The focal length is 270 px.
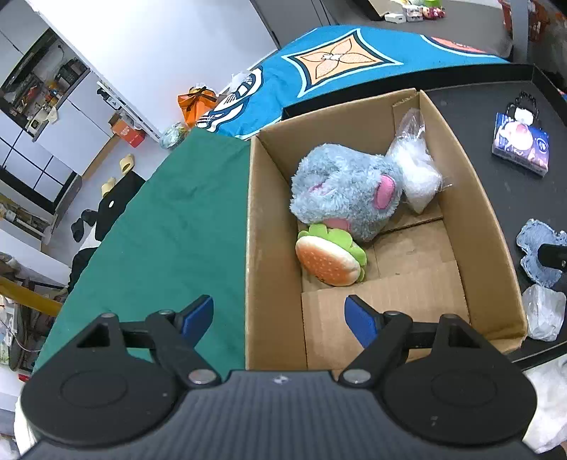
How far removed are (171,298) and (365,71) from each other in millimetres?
469

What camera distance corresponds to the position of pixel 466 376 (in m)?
0.05

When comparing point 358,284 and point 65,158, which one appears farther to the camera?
point 65,158

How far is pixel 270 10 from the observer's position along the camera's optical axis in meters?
1.11

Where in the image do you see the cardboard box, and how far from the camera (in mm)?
(474, 219), 137 mm

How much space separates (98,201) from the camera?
169.9 cm

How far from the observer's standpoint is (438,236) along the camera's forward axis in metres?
0.21

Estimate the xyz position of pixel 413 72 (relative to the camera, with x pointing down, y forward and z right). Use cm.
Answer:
(-22.0, 26.8, 17.9)

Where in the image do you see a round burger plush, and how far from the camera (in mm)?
(328, 259), 204 mm

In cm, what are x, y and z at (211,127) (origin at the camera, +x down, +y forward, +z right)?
(-21.5, 47.7, -13.4)

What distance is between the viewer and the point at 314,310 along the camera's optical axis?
22.7 cm

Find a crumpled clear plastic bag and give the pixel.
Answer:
[544, 313]

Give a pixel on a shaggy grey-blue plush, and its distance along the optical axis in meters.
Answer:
(345,191), 0.186 meters

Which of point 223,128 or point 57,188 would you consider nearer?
point 223,128

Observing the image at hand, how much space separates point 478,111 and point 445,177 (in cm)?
18.2

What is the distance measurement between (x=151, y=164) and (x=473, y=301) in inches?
67.77

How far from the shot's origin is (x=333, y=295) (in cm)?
22.5

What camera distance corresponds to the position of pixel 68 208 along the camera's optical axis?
2102mm

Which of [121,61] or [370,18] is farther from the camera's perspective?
[121,61]

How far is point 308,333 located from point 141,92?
1.43 metres

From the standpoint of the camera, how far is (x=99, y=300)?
0.41 m
